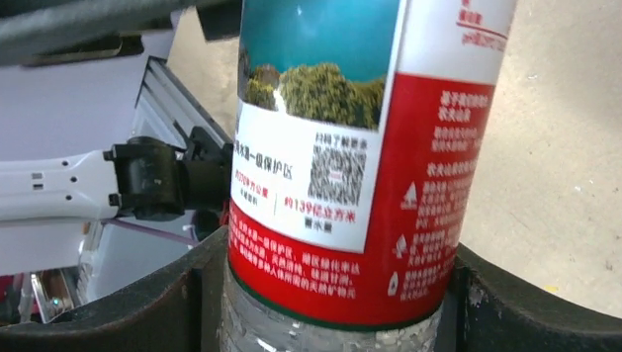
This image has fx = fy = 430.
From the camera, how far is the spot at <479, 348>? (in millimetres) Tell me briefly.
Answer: The spot at <479, 348> is at a depth of 86 mm.
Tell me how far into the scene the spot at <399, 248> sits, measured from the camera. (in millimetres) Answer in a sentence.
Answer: In camera coordinates, the spot at <399, 248> has a depth of 87 mm.
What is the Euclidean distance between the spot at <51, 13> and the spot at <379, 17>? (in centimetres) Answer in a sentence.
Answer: The estimated distance from the spot at <379, 17> to the spot at <51, 13> is 5.5 cm.
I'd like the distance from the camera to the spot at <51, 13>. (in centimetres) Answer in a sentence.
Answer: The z-distance from the camera to the spot at <51, 13> is 7.3 cm.
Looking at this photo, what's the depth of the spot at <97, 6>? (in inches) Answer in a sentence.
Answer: The distance from the camera to the spot at <97, 6> is 2.9 in.
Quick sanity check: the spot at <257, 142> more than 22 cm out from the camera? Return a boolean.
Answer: False
